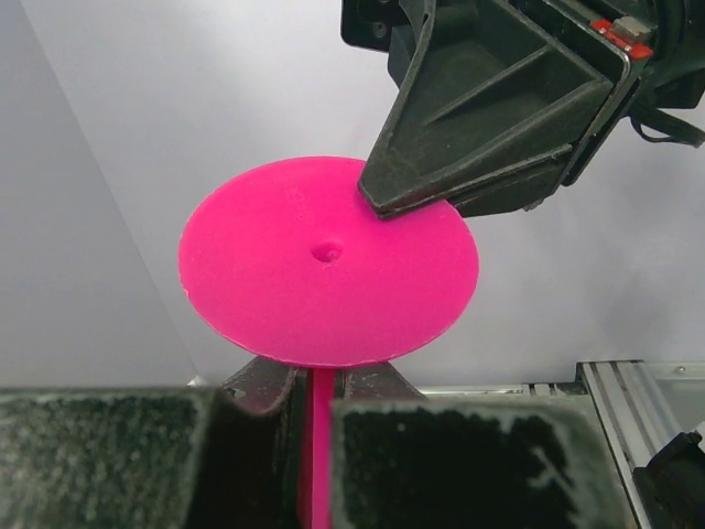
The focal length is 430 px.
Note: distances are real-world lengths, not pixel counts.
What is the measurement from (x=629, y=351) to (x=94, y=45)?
0.901 meters

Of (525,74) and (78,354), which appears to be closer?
(525,74)

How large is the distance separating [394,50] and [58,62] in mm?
636

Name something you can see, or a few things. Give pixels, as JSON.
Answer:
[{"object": "pink plastic wine glass", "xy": [329, 276]}]

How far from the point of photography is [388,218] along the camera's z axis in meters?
0.119

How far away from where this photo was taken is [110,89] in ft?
2.033

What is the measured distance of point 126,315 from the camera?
721 mm

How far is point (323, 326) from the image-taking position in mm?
92

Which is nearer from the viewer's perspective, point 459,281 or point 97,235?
point 459,281

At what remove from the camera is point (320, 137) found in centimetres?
59.2

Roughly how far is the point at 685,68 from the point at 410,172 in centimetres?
16.1

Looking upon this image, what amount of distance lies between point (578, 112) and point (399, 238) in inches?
2.86

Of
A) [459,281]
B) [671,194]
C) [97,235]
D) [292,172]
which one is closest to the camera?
[459,281]

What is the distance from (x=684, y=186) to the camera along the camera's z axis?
528 mm

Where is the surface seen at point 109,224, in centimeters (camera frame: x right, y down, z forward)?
(-39.4, -7.1, 69.8)

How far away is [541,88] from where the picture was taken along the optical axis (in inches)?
5.53

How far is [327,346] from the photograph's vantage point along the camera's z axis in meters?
0.089

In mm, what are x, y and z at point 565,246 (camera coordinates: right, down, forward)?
(297, -29, 594)
